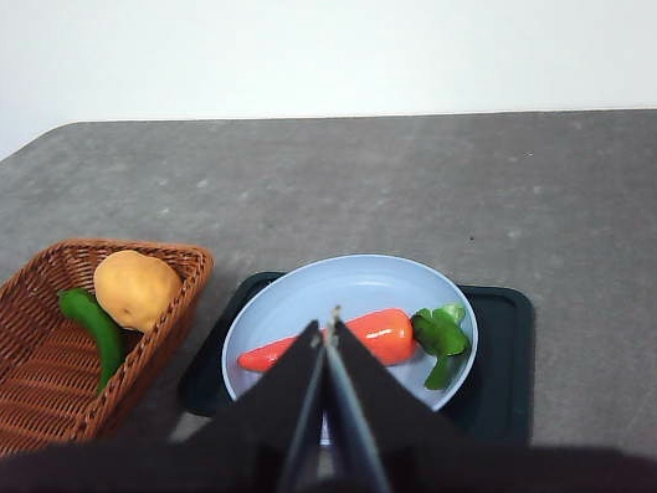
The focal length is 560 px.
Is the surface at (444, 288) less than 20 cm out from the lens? no
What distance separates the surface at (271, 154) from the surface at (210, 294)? 279 mm
